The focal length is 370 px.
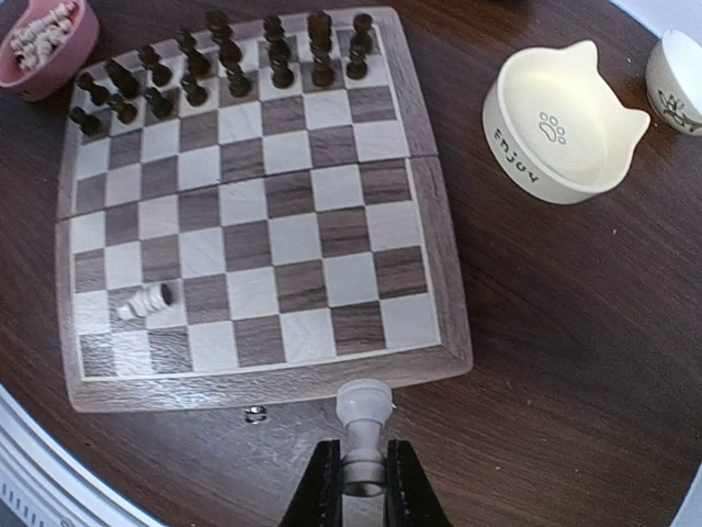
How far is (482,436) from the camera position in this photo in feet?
0.782

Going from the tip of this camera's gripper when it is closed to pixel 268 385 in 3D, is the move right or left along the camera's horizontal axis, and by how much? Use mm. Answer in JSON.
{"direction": "left", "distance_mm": 56}

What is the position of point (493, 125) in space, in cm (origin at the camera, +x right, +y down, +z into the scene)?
(10.2, -10.0, 25.3)

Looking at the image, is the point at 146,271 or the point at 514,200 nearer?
the point at 146,271

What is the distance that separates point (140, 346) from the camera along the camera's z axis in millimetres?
214

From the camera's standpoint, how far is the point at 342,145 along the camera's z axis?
23.7 centimetres

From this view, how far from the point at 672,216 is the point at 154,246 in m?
0.450

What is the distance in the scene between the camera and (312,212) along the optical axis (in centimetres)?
23.0

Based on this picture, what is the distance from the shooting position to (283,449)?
0.232m

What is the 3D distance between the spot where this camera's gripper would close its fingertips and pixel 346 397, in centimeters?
1.8

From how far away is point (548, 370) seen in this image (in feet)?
0.811

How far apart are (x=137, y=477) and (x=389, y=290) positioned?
0.243 metres

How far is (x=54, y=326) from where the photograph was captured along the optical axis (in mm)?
234

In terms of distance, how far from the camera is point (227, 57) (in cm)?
23.5

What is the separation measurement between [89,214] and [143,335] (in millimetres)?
100

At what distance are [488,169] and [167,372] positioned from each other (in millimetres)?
270

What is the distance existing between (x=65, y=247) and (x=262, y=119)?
0.177 meters

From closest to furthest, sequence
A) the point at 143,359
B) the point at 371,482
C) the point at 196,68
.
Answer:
the point at 371,482, the point at 143,359, the point at 196,68

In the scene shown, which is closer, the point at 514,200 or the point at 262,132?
the point at 262,132

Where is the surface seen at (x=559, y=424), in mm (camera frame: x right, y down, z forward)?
(158, 128, 241)

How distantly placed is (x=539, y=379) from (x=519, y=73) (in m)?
0.240

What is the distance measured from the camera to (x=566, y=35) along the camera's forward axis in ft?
0.971

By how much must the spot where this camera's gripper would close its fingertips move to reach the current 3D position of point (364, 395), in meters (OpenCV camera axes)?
(0.001, -0.018, 0.005)

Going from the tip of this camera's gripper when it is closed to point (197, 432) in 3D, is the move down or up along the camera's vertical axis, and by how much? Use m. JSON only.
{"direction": "down", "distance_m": 0.068}

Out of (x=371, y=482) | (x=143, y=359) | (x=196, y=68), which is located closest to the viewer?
(x=371, y=482)

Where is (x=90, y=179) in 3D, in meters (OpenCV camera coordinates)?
(-0.200, -0.061, 0.227)

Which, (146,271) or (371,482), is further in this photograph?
(146,271)
